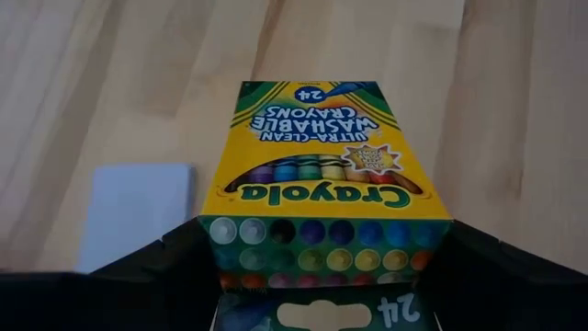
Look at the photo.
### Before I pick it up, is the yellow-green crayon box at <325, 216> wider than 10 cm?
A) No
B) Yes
A

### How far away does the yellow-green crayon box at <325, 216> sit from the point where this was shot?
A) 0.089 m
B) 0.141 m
A

